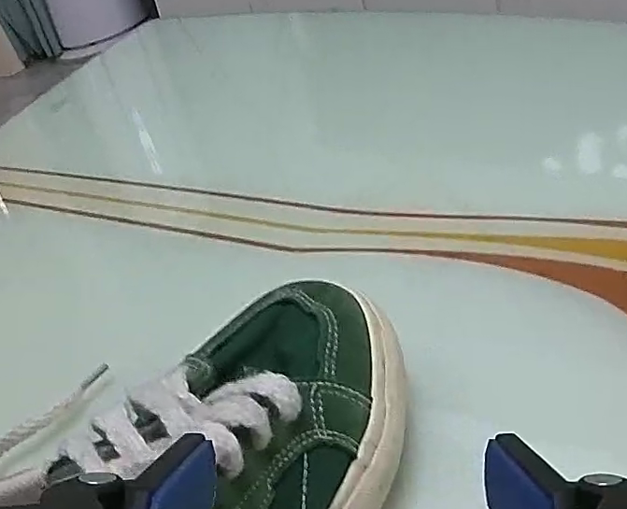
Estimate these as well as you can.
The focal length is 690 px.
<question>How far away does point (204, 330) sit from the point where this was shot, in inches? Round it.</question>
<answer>15 in</answer>
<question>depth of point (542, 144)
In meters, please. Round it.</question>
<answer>0.45 m</answer>
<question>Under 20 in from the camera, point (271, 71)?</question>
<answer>No</answer>
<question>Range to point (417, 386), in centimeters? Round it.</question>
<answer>31 cm</answer>
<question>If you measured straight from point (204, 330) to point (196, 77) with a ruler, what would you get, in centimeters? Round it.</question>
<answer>35 cm</answer>
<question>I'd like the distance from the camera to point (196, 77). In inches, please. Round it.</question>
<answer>26 in</answer>
